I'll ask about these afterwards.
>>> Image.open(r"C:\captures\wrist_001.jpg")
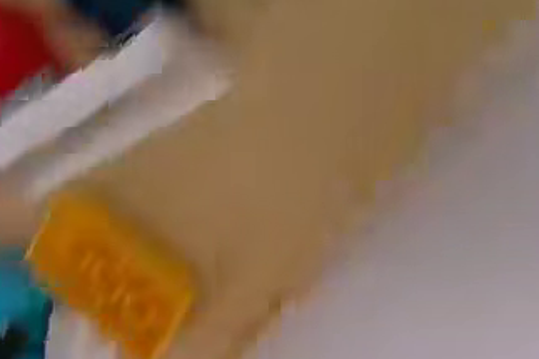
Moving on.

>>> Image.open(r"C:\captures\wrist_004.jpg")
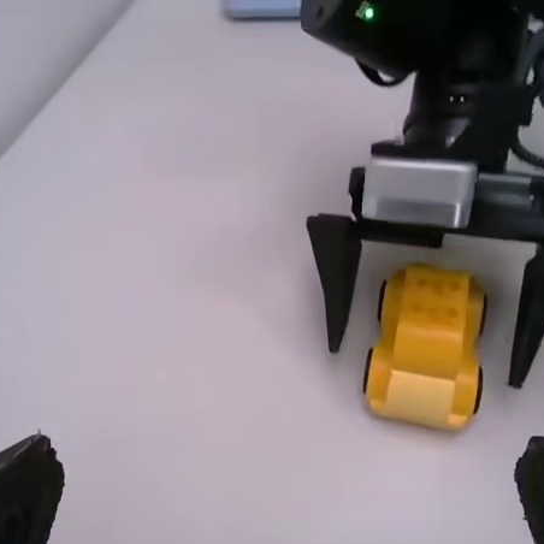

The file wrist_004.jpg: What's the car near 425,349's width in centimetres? Roughly 5.1 cm.
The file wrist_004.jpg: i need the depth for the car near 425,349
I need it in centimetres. The camera is 23.9 cm from the car near 425,349.
